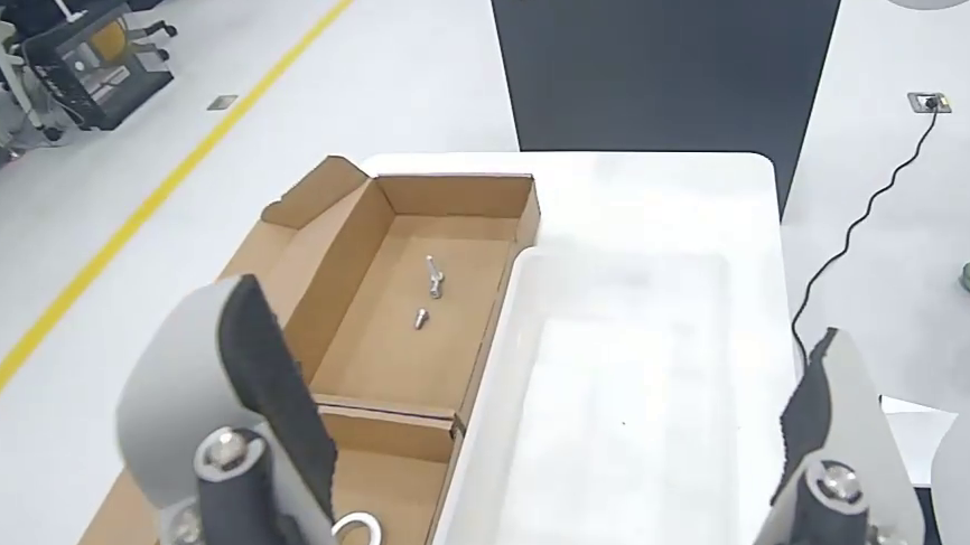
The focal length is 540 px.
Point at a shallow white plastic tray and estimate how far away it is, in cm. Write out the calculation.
Pixel: (591, 506)
Edges: (464, 440), (733, 448)
Span in pixels = sqrt((733 - 464)^2 + (448 - 440)^2) = 269 px
Actual span: about 23.5 cm
Distance = focal length * actual span / span in pixels = 540 * 23.5 / 269 = 47.2 cm
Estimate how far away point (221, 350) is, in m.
0.09
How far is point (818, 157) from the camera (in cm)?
173.3
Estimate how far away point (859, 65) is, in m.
2.04
